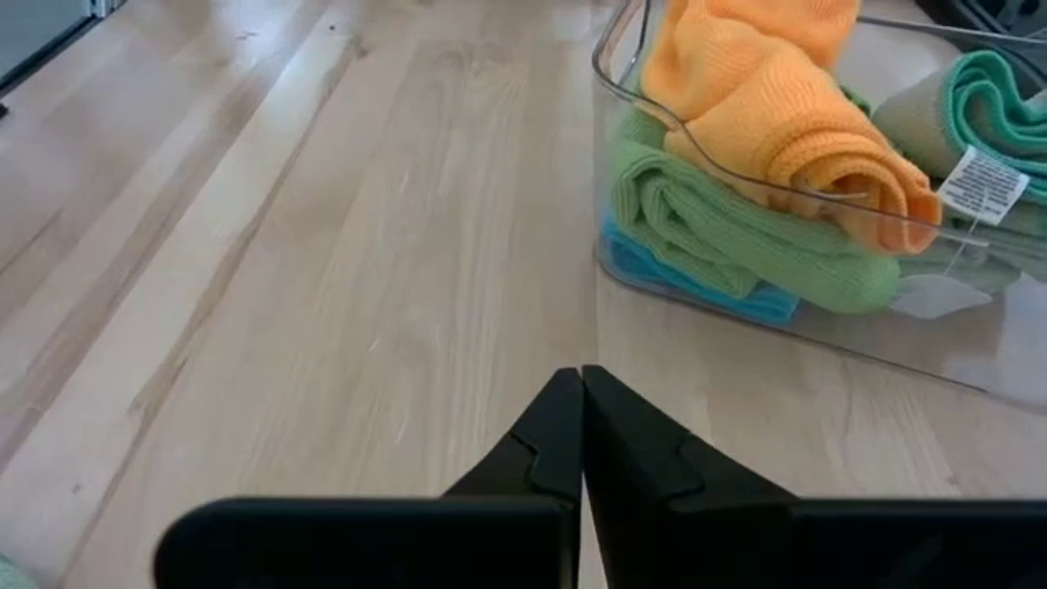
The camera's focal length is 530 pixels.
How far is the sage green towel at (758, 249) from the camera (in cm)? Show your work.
Physical size ≈ 12.2 cm
Edge pixels: (612, 163), (865, 312)
Apparent size = sqrt((865 - 612)^2 + (312 - 163)^2) = 294 px
Depth = focal length * physical size / apparent size = 530 * 12.2 / 294 = 22.0 cm
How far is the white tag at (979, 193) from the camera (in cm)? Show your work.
Physical size ≈ 2.3 cm
Edge pixels: (968, 214), (996, 161)
Apparent size = sqrt((996 - 968)^2 + (214 - 161)^2) = 60 px
Depth = focal length * physical size / apparent size = 530 * 2.3 / 60 = 20.3 cm
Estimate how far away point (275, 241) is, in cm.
28.7
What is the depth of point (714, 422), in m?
0.223
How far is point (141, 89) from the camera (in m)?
0.383
